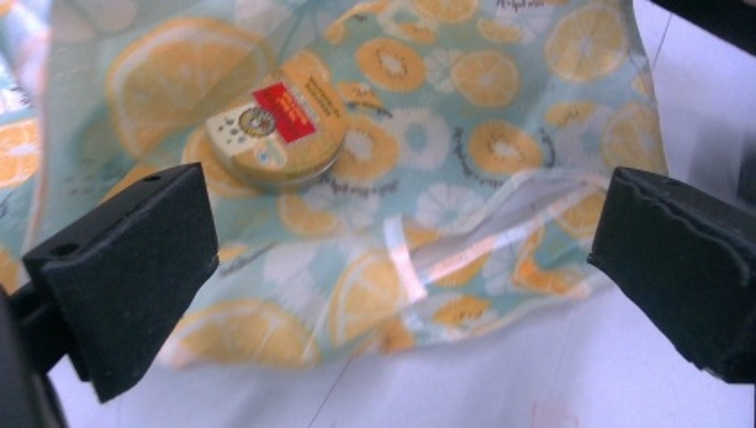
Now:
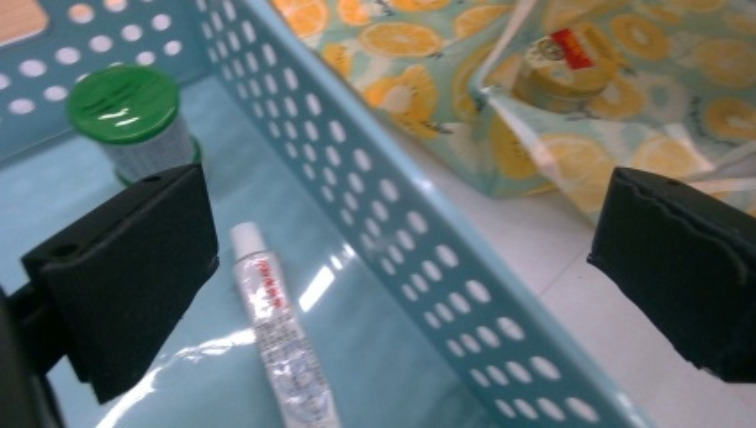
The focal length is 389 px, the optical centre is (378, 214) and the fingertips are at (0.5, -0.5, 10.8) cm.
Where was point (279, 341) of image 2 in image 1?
out of view
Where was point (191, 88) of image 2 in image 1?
out of view
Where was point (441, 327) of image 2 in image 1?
out of view
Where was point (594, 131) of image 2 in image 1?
[265, 279]
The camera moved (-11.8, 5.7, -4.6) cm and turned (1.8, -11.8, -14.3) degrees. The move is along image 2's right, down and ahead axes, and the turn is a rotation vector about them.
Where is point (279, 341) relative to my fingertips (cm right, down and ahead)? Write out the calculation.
Match in image 1: out of view, so can't triangulate
Depth by eye: about 15.6 cm
Right of the camera = (x - centre x) * depth / focal length = (279 - 378) * 15.6 / 389 = -4.0 cm
Down from the camera = (y - centre y) * depth / focal length = (341 - 214) * 15.6 / 389 = 5.1 cm
Offset = (right, down, depth) - fingertips = (-4.0, 5.1, 15.6) - (0.5, -0.5, 10.8) = (-4.5, 5.6, 4.8) cm
Between the fingers? no
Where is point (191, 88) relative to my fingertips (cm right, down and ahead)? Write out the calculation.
Match in image 1: out of view, so can't triangulate
Depth by eye: about 22.5 cm
Right of the camera = (x - centre x) * depth / focal length = (191 - 378) * 22.5 / 389 = -10.8 cm
Down from the camera = (y - centre y) * depth / focal length = (88 - 214) * 22.5 / 389 = -7.3 cm
Offset = (right, down, depth) - fingertips = (-10.8, -7.3, 22.5) - (0.5, -0.5, 10.8) = (-11.3, -6.8, 11.7) cm
Between the fingers? no
